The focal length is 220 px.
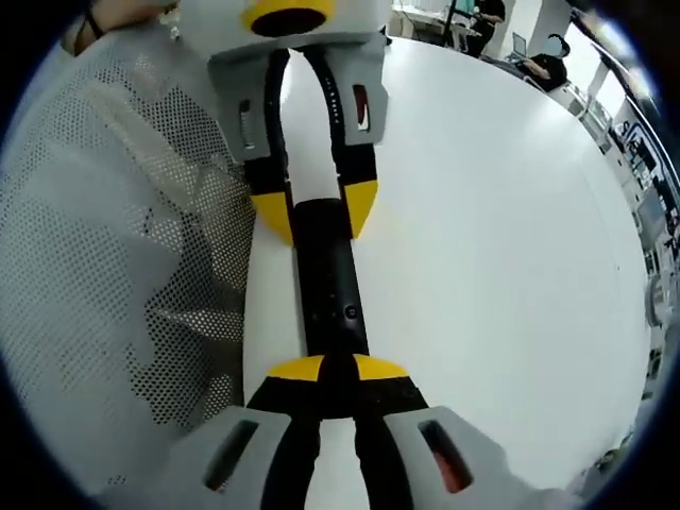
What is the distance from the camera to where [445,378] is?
13.1 centimetres

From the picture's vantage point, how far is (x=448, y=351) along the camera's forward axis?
138 mm

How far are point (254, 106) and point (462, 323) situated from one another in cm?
19.5

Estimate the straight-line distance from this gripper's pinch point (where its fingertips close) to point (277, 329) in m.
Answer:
0.055

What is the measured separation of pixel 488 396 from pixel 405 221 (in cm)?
16.3

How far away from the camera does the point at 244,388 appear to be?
0.415 ft

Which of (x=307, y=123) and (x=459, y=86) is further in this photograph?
(x=459, y=86)

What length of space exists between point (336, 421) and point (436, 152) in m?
0.260

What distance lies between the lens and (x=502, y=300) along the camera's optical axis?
0.492ft

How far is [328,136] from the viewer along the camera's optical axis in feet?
0.694

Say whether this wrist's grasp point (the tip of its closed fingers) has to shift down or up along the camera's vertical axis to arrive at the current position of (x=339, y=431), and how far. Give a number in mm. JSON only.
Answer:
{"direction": "down", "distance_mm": 64}

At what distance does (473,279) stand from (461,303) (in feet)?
0.076

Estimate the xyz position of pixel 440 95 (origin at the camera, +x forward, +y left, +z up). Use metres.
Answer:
(0.256, -0.160, 0.252)

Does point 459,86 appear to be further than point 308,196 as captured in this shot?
Yes

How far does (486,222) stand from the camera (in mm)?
175

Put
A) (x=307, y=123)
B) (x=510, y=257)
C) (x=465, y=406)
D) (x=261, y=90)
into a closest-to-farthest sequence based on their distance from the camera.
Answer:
(x=261, y=90) < (x=465, y=406) < (x=510, y=257) < (x=307, y=123)

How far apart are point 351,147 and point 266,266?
0.101m

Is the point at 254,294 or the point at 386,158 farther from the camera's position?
the point at 386,158

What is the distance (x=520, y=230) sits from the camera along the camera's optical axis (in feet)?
0.567

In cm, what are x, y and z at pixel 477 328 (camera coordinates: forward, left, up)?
(14.3, -10.8, -5.7)

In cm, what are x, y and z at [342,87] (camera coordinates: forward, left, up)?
(9.1, -0.2, 8.6)

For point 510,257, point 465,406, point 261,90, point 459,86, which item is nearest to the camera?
point 261,90

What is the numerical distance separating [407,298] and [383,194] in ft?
0.291

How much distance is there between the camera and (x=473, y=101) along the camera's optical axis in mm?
259

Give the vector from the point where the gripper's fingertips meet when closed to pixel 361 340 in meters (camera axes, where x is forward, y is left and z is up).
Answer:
(0.006, -0.004, 0.002)

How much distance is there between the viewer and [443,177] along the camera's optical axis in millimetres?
193

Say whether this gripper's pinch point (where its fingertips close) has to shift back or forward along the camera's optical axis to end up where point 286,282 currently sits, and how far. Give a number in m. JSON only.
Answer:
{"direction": "forward", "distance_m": 0.028}
